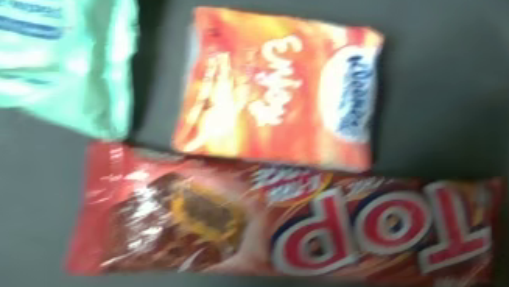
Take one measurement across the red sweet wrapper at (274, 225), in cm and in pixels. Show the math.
Real size ~ 16.7 cm
Edges: (83, 207), (491, 246)
Apparent size = sqrt((491 - 83)**2 + (246 - 207)**2) = 410 px
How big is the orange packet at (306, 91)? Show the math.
Real size ~ 6.9 cm
Edges: (189, 79), (374, 99)
Apparent size = sqrt((374 - 189)**2 + (99 - 79)**2) = 186 px
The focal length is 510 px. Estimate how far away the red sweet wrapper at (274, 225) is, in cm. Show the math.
Distance = focal length * real size / apparent size = 510 * 16.7 / 410 = 20.8 cm
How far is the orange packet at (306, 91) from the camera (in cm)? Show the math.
Distance = focal length * real size / apparent size = 510 * 6.9 / 186 = 18.9 cm
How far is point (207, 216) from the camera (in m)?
0.191
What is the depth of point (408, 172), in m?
0.213
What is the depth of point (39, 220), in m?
0.198
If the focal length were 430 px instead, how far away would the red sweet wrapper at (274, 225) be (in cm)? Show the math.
Distance = focal length * real size / apparent size = 430 * 16.7 / 410 = 17.5 cm
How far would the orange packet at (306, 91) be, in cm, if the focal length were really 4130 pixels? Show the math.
Distance = focal length * real size / apparent size = 4130 * 6.9 / 186 = 153.2 cm
